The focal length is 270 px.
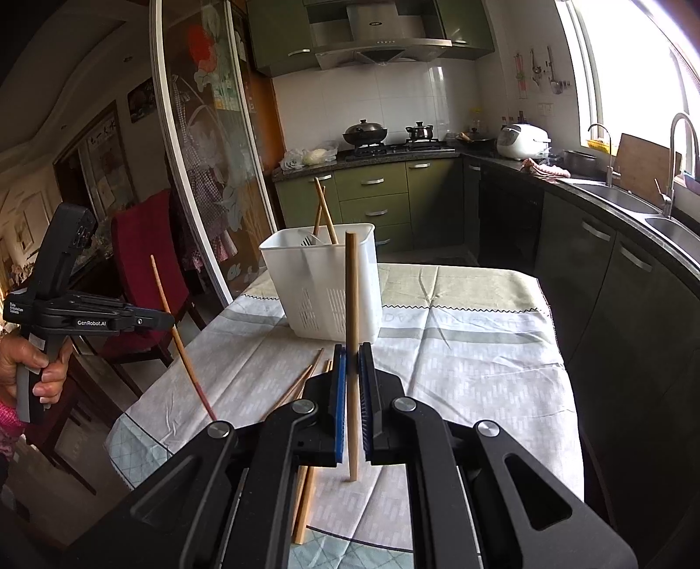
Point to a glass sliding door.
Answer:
[197,175]

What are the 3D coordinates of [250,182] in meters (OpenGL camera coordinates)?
(-0.534, 0.586, -1.334)

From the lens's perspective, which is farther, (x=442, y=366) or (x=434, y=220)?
(x=434, y=220)

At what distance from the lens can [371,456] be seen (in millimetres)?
67

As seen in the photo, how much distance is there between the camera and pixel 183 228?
1.169m

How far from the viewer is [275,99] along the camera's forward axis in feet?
5.724

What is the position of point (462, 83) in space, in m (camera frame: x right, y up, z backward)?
(0.957, 1.718, -1.613)

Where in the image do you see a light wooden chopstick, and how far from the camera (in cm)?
(351, 307), 12.2 cm

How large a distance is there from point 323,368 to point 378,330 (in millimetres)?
97

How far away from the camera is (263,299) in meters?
0.523

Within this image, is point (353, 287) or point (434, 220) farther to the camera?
point (434, 220)

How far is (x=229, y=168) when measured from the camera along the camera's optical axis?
1.095 meters

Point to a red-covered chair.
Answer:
(145, 263)

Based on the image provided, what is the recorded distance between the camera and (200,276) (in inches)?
80.27

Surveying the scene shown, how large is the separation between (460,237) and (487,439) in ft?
6.553

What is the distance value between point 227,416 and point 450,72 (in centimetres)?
254.0

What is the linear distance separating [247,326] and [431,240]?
65.85 inches

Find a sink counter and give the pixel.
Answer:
(635, 197)

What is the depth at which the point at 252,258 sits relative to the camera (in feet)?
4.233

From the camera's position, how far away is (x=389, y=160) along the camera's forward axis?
61.06 inches

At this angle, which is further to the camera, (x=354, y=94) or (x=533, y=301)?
(x=354, y=94)
